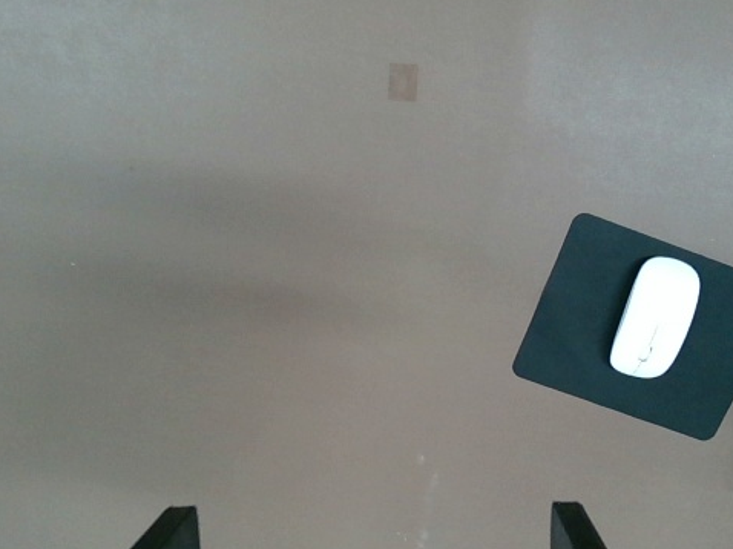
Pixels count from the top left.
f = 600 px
### the mouse less than 600 mm from the end effector fingertips
yes

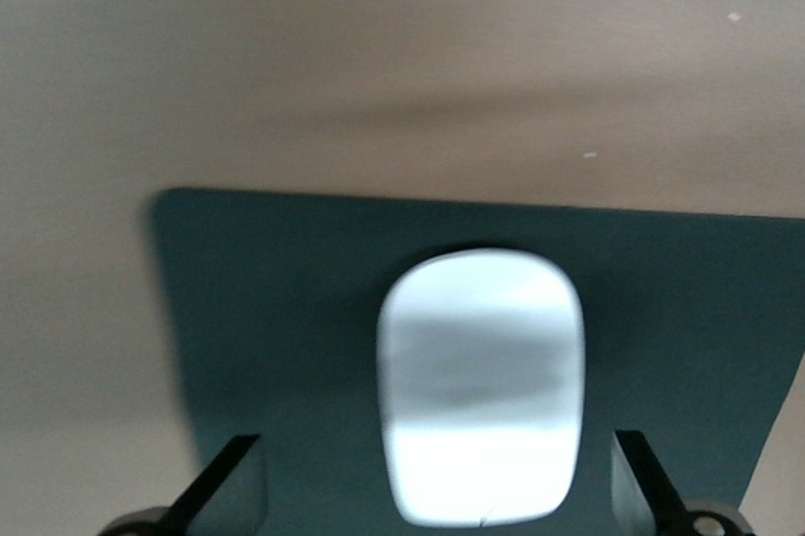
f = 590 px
### the white mouse less than 8 mm from the end effector fingertips
no

